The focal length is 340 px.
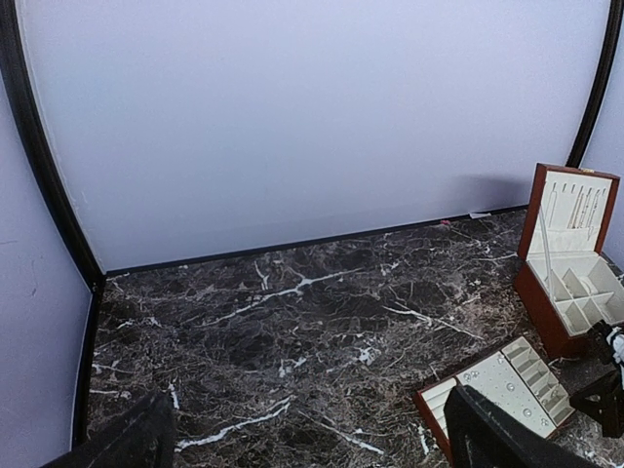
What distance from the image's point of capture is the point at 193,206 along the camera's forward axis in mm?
544

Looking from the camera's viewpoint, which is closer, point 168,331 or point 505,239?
point 168,331

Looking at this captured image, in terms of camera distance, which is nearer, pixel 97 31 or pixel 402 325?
pixel 97 31

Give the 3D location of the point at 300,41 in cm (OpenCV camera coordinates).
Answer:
(-0.4, -27.5, 42.2)

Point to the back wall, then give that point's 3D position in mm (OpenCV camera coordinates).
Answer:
[312, 117], at (14, -184, 502)

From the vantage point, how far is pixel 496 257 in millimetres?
596

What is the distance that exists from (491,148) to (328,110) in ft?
1.289

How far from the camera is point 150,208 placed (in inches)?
20.63

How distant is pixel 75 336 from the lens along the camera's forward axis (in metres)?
0.453

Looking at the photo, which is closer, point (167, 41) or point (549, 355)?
point (167, 41)

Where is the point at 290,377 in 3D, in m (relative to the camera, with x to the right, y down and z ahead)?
(-0.018, 0.187, 0.413)

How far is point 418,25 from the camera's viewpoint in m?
0.438

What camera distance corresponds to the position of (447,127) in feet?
1.879

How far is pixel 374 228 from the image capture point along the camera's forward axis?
0.685 meters

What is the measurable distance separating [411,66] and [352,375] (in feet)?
1.577

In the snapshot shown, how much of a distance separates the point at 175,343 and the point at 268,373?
144 millimetres

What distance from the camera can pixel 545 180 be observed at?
45.1cm

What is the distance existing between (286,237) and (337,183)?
0.142 m
